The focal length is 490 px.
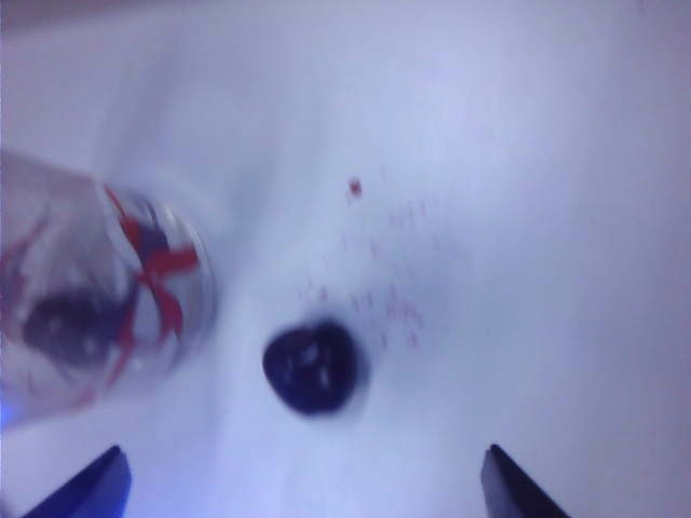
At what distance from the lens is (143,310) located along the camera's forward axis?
0.14 meters

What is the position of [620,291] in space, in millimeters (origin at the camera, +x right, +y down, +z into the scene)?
(76, 10, 139)

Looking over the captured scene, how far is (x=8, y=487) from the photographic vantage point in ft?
0.69

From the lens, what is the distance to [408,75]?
0.536ft

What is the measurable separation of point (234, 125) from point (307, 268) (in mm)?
62

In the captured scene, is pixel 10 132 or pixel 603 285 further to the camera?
pixel 10 132

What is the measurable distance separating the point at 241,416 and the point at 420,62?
136 mm

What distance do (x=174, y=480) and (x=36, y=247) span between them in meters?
0.11

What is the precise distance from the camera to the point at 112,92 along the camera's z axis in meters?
0.20

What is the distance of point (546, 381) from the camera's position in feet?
0.47

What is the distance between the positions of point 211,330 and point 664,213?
0.15m

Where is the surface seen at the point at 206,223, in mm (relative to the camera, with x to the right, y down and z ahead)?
(-55, -13, 185)

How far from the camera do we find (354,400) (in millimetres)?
162

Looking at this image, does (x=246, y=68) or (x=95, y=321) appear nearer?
(x=95, y=321)

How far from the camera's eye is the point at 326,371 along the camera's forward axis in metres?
0.14

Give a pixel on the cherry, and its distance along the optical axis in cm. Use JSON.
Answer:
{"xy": [313, 366], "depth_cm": 14.5}

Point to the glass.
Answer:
(97, 291)

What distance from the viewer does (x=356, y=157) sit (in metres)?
0.17

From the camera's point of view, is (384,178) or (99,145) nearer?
(384,178)
